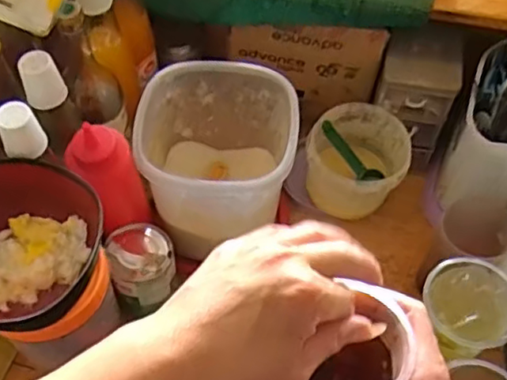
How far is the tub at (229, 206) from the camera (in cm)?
68.8
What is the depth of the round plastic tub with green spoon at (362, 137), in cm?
75.2
